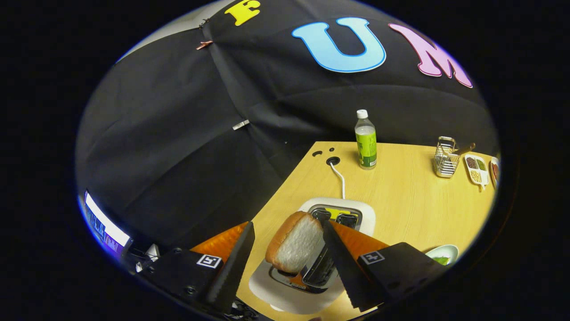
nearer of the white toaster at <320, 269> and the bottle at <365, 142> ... The white toaster
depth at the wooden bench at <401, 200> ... 29.7 cm
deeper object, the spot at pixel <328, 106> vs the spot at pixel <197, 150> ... The spot at pixel <197, 150>
